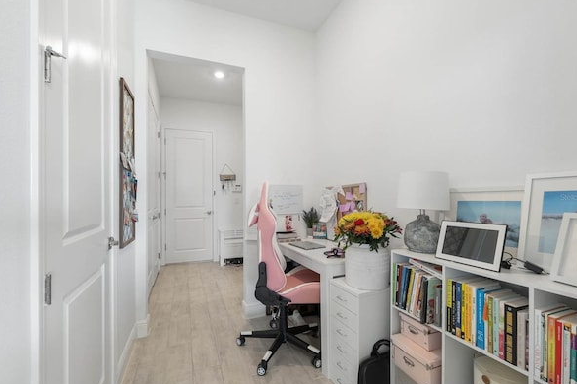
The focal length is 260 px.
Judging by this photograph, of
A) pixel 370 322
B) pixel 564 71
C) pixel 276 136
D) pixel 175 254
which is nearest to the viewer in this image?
pixel 564 71

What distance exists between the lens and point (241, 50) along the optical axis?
8.67 ft

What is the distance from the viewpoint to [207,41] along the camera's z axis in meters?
2.51

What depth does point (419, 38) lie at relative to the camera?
1.75m

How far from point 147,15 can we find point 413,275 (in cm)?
292

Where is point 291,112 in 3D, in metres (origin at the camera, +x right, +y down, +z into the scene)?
(0.03, -0.86, 2.85)

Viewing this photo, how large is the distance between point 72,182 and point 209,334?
179 cm

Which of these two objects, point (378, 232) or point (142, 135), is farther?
point (142, 135)

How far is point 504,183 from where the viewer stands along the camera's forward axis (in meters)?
1.28

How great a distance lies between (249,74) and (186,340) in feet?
8.34

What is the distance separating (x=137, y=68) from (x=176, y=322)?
2.34 m

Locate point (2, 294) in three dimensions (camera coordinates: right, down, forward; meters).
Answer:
(-0.70, 0.25, 0.61)

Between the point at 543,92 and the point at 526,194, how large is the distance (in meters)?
0.44

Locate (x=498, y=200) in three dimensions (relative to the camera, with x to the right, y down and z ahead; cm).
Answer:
(102, 4, 130)

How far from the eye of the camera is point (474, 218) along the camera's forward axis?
139 cm

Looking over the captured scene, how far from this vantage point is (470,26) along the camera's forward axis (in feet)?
4.75

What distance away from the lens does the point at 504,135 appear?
50.8 inches

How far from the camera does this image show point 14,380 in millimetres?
636

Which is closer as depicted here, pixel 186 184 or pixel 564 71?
pixel 564 71

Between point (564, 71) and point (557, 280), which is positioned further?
point (564, 71)

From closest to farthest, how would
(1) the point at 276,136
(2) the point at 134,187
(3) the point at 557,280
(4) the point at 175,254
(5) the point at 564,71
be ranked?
(3) the point at 557,280 < (5) the point at 564,71 < (2) the point at 134,187 < (1) the point at 276,136 < (4) the point at 175,254

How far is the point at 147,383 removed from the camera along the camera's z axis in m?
1.63

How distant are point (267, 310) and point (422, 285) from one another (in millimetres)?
1739
